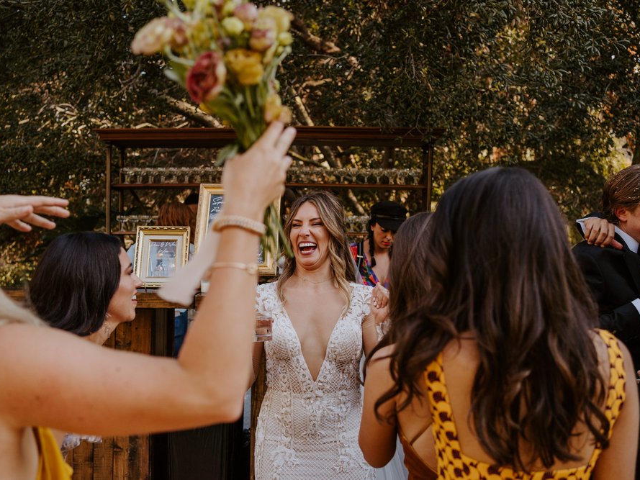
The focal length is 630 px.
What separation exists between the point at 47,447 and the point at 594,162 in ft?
31.0

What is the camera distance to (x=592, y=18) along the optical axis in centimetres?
584

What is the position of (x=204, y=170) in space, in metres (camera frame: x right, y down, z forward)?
(-1.31, -0.79, 7.11)

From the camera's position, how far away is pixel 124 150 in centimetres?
766

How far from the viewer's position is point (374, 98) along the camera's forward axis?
6.77 meters

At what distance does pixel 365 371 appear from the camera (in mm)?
2950

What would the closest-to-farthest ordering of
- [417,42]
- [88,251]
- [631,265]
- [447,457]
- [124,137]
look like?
[447,457]
[88,251]
[631,265]
[417,42]
[124,137]

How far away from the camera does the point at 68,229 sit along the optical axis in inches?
350

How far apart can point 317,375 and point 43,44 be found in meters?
5.72

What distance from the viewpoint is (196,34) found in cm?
113

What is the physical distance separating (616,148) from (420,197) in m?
4.21

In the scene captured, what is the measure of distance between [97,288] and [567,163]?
8247 millimetres

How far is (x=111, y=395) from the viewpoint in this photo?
1.08 m

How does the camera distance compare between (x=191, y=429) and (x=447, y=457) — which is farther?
(x=191, y=429)

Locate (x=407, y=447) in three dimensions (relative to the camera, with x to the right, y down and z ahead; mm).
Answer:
(264, 627, 1895)

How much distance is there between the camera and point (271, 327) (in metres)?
2.99

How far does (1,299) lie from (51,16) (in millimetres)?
6062

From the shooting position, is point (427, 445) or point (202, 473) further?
point (202, 473)

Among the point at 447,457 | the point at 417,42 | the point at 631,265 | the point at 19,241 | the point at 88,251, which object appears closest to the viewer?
the point at 447,457

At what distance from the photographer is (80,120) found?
759cm

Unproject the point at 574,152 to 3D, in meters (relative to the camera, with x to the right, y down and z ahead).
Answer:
(3.46, -1.19, 8.47)

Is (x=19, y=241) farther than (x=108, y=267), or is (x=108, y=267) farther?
(x=19, y=241)

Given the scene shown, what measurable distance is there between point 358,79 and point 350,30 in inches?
31.8
